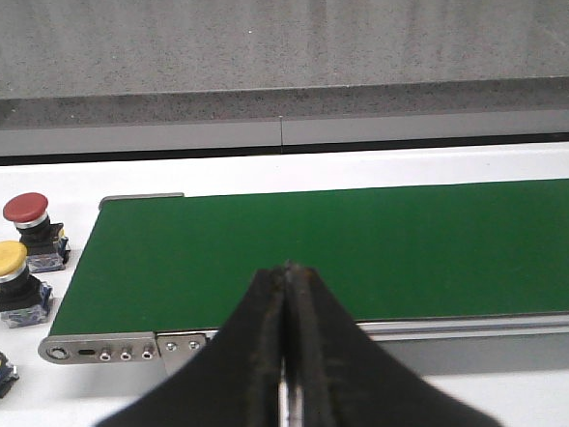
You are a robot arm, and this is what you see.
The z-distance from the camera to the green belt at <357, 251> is 15 inches.
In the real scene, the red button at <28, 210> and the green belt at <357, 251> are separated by 12 inches, point to point.
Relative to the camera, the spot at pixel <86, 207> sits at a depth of 21 inches.
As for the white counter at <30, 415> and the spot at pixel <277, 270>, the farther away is the white counter at <30, 415>.
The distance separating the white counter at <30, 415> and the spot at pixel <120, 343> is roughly 4 inches.
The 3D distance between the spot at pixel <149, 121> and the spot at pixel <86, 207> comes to 5 inches.
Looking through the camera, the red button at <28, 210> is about 17 inches away.
